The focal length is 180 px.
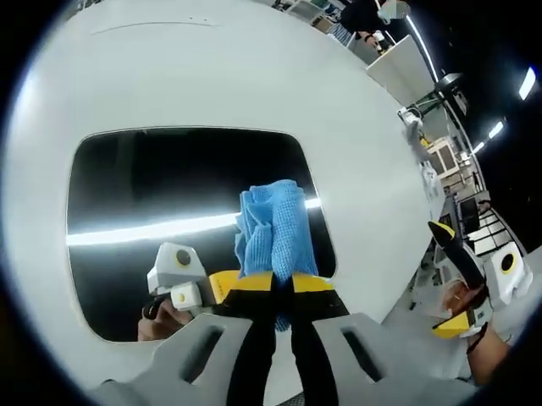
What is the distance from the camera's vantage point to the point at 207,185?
130 millimetres

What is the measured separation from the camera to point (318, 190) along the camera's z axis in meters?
0.194

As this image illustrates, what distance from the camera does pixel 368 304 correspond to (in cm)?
18.1

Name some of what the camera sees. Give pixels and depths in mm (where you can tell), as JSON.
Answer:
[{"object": "crumpled blue cleaning cloth", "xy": [273, 230], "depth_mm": 128}, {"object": "dark rectangular mirror", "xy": [152, 194]}]

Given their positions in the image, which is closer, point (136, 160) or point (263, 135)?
point (136, 160)

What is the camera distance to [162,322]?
8.4 cm

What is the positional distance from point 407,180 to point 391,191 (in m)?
0.166

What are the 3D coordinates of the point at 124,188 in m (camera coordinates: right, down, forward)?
(-0.111, -0.009, 0.094)

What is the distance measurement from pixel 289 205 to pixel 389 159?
358 mm

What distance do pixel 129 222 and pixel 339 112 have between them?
0.351 metres

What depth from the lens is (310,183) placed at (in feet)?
0.605

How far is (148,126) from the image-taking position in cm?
11.5

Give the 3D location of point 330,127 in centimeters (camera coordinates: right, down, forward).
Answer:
(8.3, -11.5, 25.8)

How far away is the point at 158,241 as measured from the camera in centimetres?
9.9

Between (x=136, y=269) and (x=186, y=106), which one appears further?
(x=186, y=106)

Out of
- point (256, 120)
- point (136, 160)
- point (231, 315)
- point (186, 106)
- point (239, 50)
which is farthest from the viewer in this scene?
point (239, 50)

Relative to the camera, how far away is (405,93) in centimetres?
84.4

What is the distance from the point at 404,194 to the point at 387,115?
381mm
